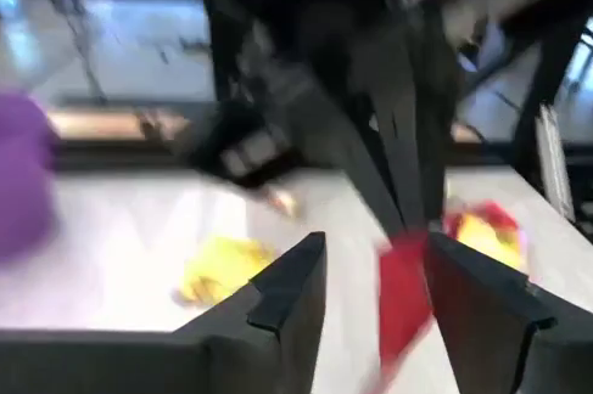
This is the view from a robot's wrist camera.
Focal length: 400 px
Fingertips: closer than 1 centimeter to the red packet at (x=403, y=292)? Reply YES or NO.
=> NO
